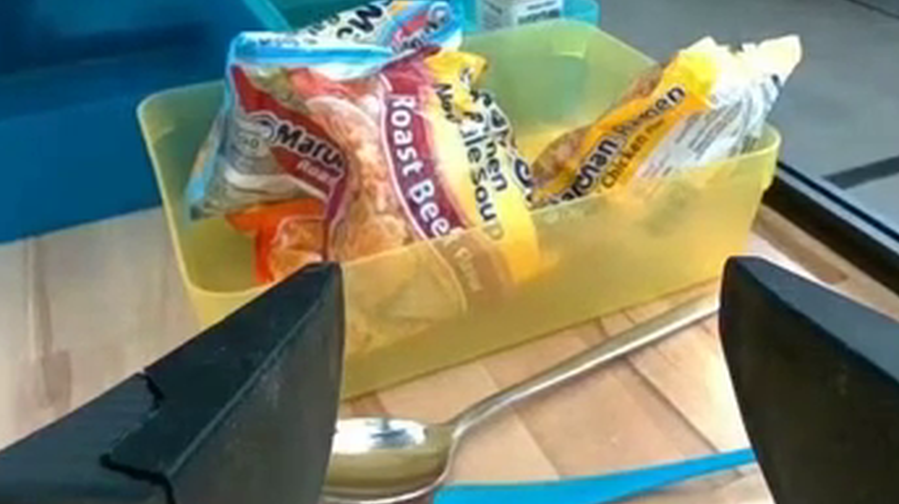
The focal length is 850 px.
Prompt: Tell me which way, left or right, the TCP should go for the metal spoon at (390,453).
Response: Left.

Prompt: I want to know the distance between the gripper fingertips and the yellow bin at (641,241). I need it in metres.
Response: 0.25 m.

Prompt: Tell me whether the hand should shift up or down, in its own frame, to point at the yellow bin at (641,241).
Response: Down.

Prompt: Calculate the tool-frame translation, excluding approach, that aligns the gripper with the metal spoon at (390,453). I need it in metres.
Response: 0.04 m to the left, 0.14 m down.

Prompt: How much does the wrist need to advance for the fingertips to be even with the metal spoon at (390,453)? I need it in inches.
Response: 5 in.

